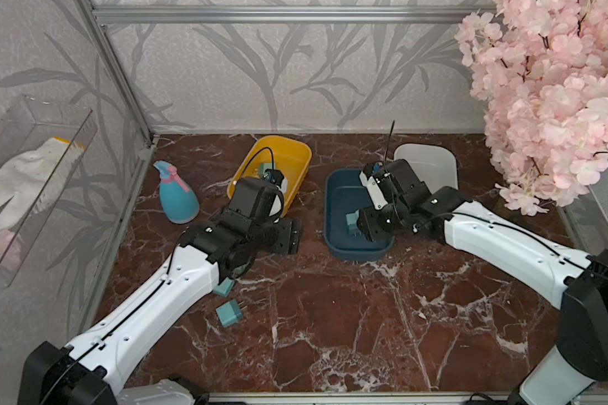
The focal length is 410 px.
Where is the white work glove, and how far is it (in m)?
(30, 181), 0.697 m
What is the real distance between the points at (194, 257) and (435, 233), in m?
0.349
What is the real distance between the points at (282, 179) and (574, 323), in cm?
48.9
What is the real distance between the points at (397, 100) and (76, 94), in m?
0.824
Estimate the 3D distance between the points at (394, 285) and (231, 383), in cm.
39.6
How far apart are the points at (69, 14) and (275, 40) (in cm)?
46.3
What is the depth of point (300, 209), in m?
1.064
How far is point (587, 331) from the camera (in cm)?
44.8
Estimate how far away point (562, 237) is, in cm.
101.4
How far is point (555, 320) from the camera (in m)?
0.883
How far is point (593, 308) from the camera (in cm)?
44.2
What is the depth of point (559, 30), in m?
0.656
